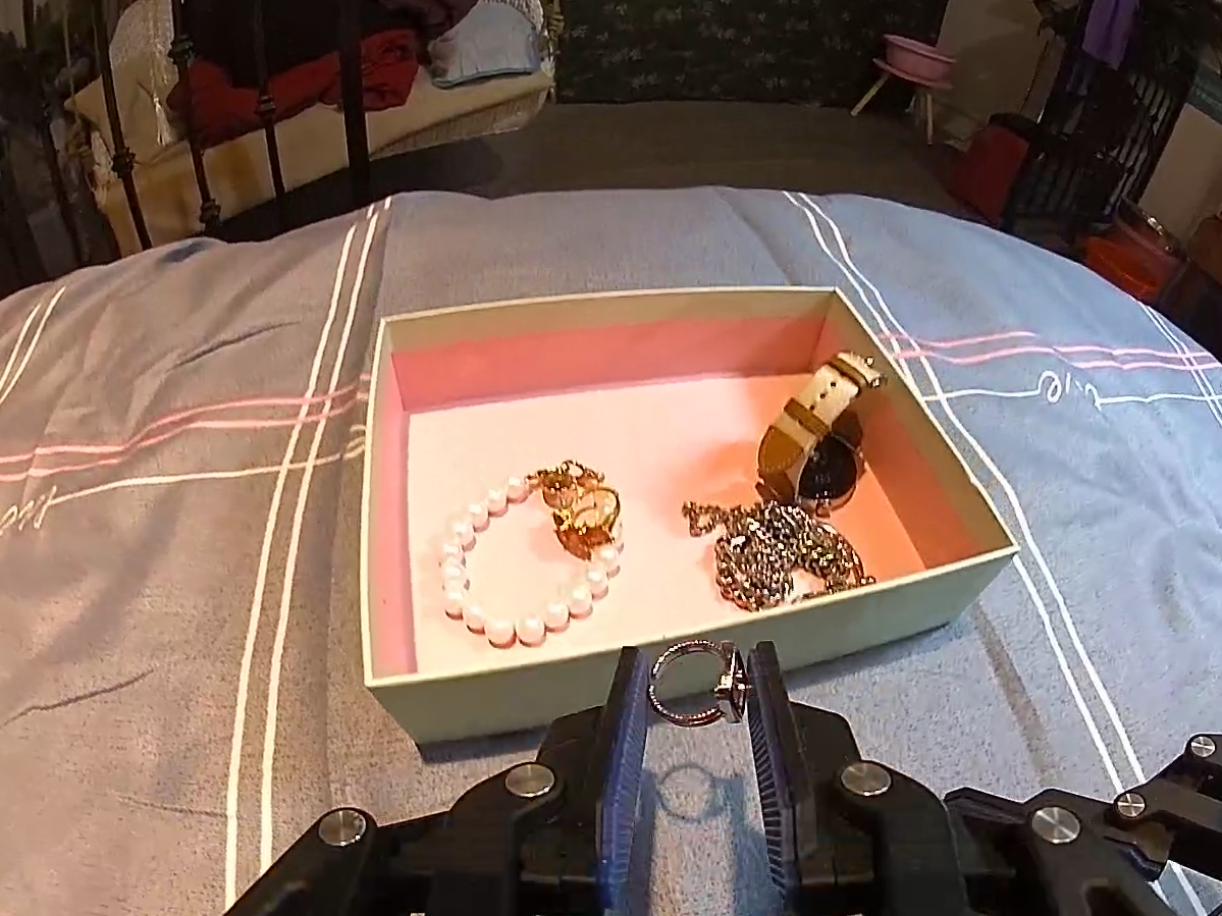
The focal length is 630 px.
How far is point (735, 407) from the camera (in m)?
0.28
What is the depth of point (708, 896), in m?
0.15
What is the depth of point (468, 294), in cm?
31.1
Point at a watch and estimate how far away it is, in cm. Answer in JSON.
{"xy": [804, 430], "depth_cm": 21.8}
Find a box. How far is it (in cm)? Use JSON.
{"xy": [657, 388], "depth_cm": 28.1}
